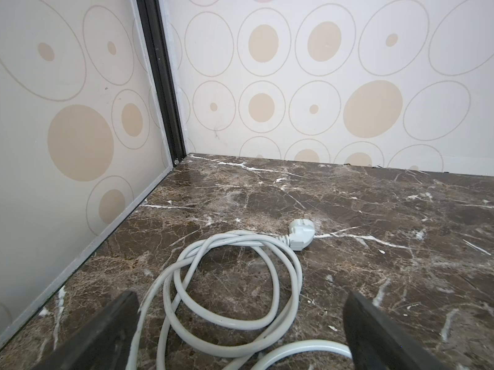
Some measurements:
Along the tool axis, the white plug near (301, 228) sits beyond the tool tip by 14.7 centimetres.
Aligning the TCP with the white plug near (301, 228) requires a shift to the right.
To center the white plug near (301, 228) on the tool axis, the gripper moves 7.9 centimetres right and 7.3 centimetres down.
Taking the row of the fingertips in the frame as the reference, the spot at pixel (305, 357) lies below it.
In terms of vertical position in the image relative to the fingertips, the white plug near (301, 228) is further up.
